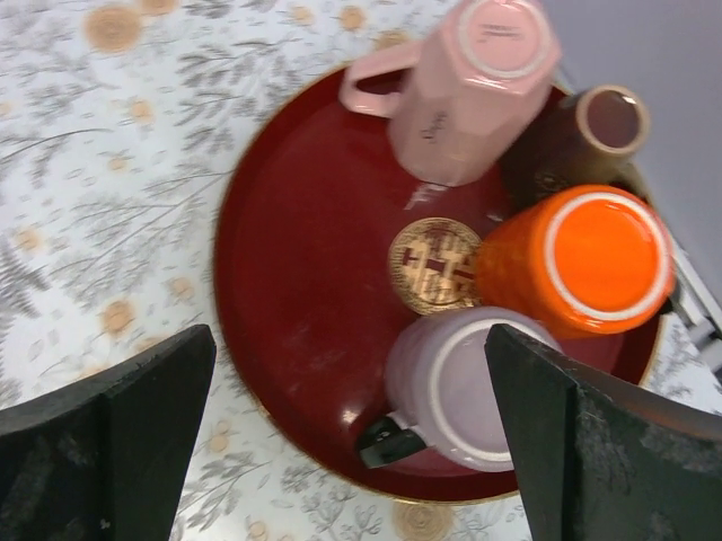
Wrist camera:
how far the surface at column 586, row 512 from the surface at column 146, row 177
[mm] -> My estimate is 330 mm.
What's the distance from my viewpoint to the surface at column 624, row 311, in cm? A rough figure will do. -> 26 cm.
